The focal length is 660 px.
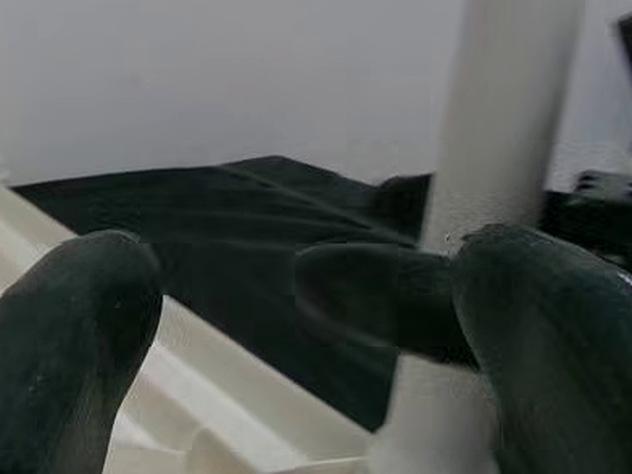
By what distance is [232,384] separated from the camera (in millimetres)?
319

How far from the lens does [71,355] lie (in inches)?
2.53

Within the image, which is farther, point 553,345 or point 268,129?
point 268,129

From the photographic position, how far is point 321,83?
2.743ft

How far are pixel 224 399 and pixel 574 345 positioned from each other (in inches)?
10.35

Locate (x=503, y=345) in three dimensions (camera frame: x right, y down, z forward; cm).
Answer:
(2.4, 1.4, 8.9)

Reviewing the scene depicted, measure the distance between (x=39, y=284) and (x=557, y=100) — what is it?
0.161m

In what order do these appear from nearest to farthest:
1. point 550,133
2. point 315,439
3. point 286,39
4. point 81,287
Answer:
point 81,287
point 550,133
point 315,439
point 286,39

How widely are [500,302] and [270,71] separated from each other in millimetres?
742

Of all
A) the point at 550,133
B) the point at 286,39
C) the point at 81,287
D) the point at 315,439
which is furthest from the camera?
the point at 286,39

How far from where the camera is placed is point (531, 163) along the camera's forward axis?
19.3cm

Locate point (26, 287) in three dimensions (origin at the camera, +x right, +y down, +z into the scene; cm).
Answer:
(-3.4, 0.6, 7.3)

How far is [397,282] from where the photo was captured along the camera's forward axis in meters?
0.166

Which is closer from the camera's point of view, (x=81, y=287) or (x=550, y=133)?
(x=81, y=287)

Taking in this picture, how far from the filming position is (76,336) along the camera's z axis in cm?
6.7

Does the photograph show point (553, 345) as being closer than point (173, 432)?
Yes

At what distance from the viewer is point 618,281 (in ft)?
0.253

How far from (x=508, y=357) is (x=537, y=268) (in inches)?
0.48

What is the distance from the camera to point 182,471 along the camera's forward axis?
0.277 m

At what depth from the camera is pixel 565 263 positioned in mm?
82

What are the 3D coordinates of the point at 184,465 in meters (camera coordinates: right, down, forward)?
(-0.056, 0.098, 0.280)

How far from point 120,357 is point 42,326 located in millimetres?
17

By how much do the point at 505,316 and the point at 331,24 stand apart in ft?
2.563
